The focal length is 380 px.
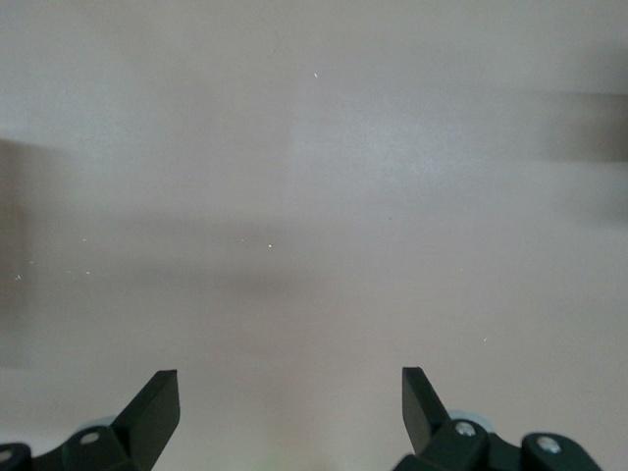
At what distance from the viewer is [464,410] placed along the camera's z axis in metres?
0.658

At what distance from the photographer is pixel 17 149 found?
0.610 m

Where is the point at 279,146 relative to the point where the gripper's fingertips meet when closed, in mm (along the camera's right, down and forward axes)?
(-48, -202, 436)

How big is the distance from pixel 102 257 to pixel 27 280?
0.140 metres

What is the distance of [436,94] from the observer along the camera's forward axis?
1.911ft

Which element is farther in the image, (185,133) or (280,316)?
(280,316)

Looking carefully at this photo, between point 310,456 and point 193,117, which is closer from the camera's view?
point 193,117

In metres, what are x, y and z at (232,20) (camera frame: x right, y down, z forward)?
(-0.128, -0.330, 0.574)

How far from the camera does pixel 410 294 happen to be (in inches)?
24.79

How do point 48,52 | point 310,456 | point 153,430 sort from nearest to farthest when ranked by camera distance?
1. point 153,430
2. point 48,52
3. point 310,456

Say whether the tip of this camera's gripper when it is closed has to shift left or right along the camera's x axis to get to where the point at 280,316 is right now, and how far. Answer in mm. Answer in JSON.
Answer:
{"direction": "left", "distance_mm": 50}

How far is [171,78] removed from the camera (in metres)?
0.589

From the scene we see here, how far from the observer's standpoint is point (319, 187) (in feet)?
1.995

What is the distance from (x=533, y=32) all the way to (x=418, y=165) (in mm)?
257

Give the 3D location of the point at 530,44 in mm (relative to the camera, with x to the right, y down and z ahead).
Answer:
(323, -291, 568)

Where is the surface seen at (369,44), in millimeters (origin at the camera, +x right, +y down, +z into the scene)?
(81, -293, 574)

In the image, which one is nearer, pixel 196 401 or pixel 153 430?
pixel 153 430

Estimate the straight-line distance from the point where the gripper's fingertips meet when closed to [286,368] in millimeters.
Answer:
520

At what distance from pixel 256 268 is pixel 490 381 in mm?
444

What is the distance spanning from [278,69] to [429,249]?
14.63 inches

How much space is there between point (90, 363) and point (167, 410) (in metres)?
0.645

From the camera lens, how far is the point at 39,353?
2.174 feet

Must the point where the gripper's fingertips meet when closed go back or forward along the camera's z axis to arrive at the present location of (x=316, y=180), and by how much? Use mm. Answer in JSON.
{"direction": "forward", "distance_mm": 443}

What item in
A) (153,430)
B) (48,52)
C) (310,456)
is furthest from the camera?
(310,456)

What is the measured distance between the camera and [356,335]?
0.643m

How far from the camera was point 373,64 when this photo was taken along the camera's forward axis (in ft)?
1.897

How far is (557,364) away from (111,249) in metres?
0.780
